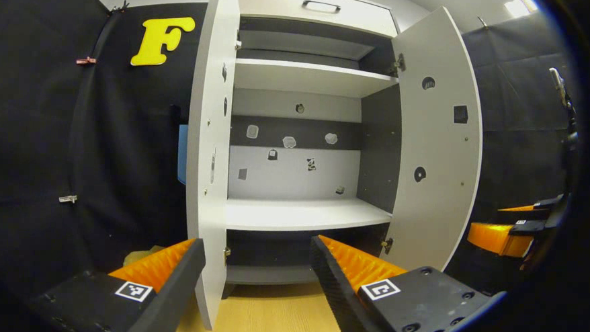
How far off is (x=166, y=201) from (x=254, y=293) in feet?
1.63

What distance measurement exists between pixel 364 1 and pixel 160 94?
2.657ft

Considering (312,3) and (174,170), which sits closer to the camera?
(312,3)

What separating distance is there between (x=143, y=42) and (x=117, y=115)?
378 mm

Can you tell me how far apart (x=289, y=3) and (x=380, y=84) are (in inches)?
14.17

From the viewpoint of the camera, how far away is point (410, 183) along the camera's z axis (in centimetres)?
47.5

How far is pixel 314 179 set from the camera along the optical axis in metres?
0.73

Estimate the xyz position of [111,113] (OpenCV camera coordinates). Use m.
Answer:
(-0.711, -0.214, 0.589)

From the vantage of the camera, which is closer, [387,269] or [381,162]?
[387,269]

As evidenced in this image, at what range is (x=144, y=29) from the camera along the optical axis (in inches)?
22.56

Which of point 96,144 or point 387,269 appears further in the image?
point 96,144

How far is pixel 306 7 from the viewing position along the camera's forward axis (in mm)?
423

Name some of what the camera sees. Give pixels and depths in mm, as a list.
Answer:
- shoe cabinet (319, 9): 430 mm

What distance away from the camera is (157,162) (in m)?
0.67

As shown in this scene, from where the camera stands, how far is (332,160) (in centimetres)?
73.5

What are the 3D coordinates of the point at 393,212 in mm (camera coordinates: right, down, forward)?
(271, 148, 533)

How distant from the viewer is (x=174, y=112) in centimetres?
65.8

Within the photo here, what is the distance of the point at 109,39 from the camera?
0.53 metres
